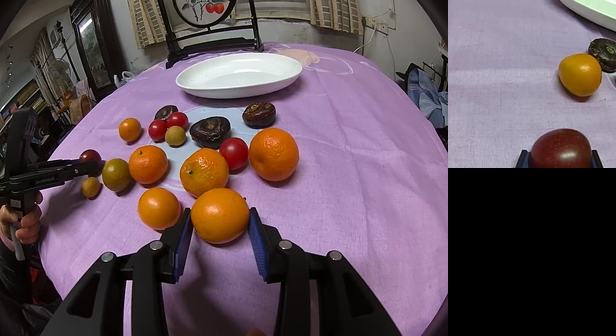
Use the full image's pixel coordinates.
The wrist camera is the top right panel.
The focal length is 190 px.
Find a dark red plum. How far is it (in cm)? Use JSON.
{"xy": [560, 159], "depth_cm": 9.8}
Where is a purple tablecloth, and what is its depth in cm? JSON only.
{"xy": [450, 71], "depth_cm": 15.4}
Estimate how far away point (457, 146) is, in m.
0.117
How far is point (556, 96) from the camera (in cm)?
16.3
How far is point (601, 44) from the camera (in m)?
0.199
